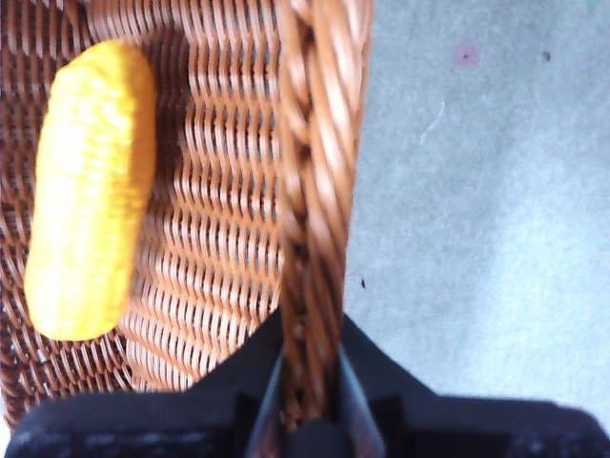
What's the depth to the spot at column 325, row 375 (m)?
Roughly 0.095 metres

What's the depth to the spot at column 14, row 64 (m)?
Roughly 0.198 metres

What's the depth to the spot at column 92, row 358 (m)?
Roughly 0.228 metres

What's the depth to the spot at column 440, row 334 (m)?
Roughly 0.252 metres

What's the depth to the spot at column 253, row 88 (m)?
Roughly 0.155 metres

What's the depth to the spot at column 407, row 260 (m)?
Roughly 0.252 metres

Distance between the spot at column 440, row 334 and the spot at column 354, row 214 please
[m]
Roughly 0.087 metres

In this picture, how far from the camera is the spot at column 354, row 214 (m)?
Roughly 0.258 metres

